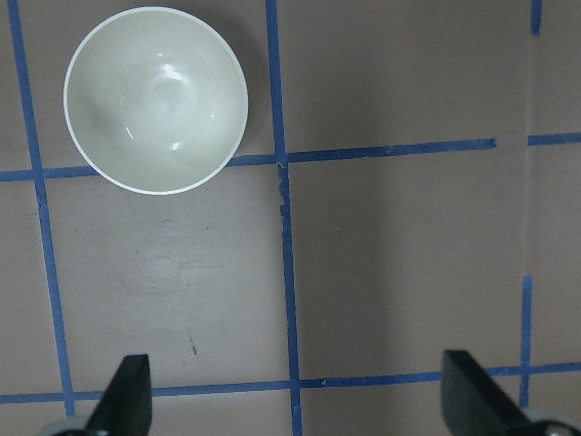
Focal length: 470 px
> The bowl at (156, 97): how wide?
0.153 m
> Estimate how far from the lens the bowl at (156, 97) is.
0.455 m
